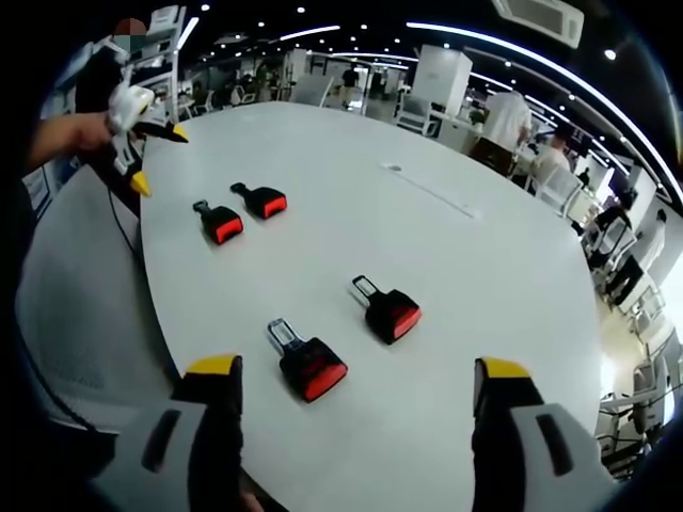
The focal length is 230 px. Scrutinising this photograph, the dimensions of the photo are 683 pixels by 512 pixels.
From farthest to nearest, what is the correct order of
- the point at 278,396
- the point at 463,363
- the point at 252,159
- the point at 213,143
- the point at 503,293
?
the point at 213,143
the point at 252,159
the point at 503,293
the point at 463,363
the point at 278,396

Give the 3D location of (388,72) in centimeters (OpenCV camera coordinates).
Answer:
(89.4, -423.6, 366.5)

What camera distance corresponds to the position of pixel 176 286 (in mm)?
231

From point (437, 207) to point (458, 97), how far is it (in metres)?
4.687

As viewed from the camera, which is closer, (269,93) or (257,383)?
(257,383)

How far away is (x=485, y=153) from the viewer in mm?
2131

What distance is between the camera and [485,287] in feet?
0.996

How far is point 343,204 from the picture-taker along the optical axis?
40.0 cm

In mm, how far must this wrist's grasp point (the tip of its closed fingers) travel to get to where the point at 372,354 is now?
100

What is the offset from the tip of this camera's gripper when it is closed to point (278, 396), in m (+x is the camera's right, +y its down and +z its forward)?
(-0.069, 0.062, 0.048)

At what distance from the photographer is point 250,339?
0.682 feet

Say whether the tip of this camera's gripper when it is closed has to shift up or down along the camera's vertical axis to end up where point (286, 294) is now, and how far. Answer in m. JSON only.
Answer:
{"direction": "up", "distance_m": 0.023}

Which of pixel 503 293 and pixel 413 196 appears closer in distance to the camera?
pixel 503 293

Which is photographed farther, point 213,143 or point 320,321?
point 213,143

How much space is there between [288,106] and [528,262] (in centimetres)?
161.5

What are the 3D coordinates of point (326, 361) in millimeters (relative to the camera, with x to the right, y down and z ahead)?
(-20, 86, 181)

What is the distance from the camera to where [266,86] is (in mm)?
3809

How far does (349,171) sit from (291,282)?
350mm

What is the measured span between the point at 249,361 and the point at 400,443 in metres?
0.165

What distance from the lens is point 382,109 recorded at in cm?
388.5

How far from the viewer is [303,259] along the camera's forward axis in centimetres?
29.5

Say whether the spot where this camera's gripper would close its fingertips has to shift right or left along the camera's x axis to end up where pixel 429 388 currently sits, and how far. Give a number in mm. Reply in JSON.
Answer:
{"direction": "right", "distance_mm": 78}

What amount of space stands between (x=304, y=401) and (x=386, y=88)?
550.1 cm

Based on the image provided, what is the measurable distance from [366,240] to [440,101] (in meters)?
4.659

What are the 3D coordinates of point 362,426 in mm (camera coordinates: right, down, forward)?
(12, 149, 164)

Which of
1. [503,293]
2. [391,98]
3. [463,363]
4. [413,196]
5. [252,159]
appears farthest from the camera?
[391,98]

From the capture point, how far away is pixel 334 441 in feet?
0.496
